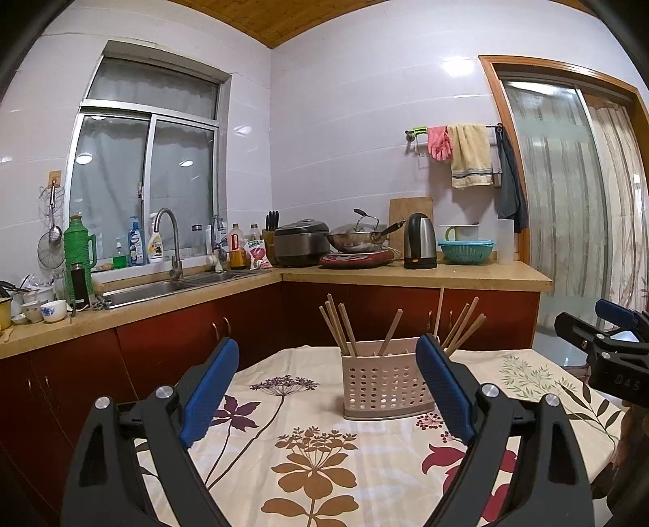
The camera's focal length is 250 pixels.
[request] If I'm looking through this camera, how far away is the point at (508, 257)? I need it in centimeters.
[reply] 92.6 cm
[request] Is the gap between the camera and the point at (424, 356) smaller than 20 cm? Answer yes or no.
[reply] Yes
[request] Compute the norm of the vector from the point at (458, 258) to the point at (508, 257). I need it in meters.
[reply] 0.258 m
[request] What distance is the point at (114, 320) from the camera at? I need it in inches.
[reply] 20.4 in
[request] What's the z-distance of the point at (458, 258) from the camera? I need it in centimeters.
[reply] 102.8 cm
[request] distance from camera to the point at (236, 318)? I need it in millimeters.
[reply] 944 mm
